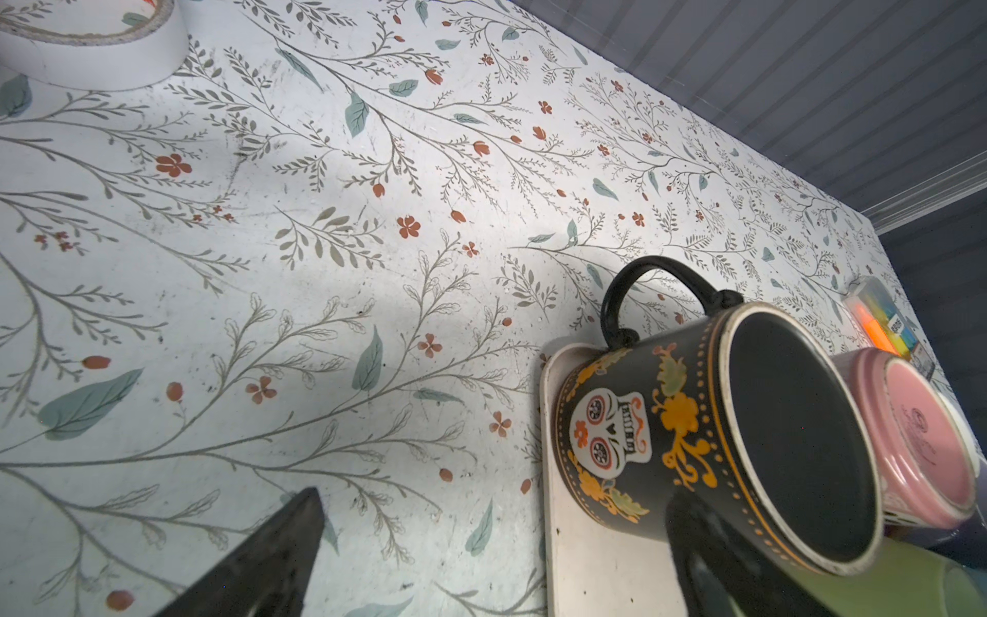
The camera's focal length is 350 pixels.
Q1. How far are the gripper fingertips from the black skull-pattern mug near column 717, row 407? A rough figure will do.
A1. 9 cm

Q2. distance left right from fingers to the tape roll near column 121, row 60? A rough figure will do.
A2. 19 cm left

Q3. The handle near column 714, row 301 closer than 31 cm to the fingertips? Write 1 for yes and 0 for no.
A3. 1

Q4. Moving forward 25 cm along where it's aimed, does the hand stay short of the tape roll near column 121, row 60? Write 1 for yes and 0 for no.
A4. 0

